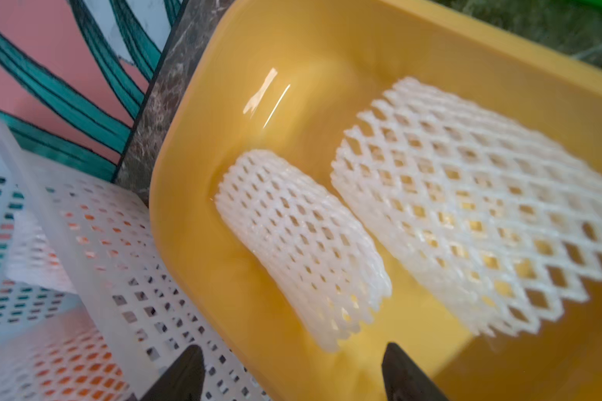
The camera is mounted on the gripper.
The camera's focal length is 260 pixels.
| the yellow tub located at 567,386 horizontal side vs hand | right |
| vertical aim offset for the white basket located at 93,216, gripper frame | up by 0.8 centimeters |
| the white basket located at 93,216 horizontal offset from tool tip | left by 12.9 centimeters |
